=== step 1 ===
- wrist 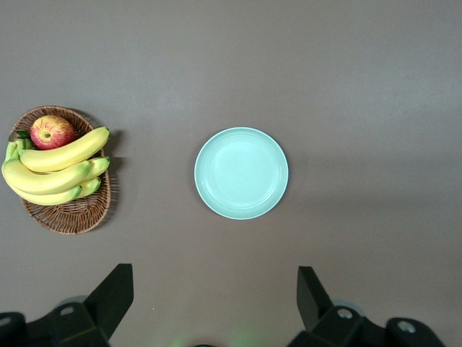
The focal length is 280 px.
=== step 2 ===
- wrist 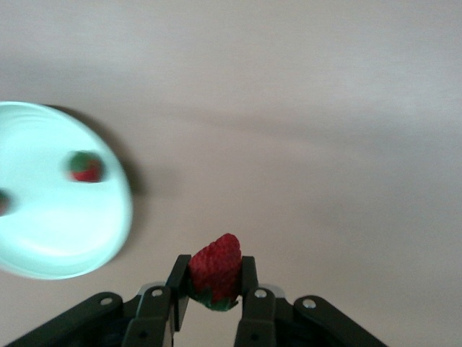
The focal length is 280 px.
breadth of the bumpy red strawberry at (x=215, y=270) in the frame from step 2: 2.6 cm.
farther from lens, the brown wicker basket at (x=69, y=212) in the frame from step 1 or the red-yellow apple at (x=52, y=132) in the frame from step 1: The brown wicker basket.
